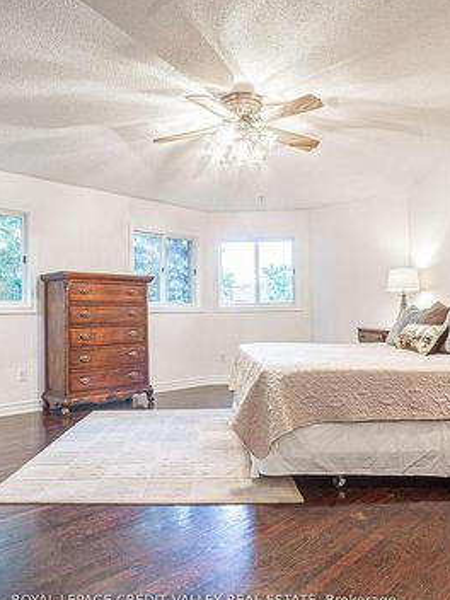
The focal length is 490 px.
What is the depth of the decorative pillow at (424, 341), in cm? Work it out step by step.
Endpoints: (396, 339), (443, 339)
Real size: about 33.2 cm
Apparent size = 443 - 396 = 47 px
Depth = focal length * real size / apparent size = 490 * 33.2 / 47 = 346.1 cm
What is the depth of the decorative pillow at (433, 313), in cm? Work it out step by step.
Endpoints: (417, 321), (449, 307)
Real size: about 27.2 cm
Apparent size = sqrt((449 - 417)^2 + (321 - 307)^2) = 35 px
Depth = focal length * real size / apparent size = 490 * 27.2 / 35 = 380.8 cm
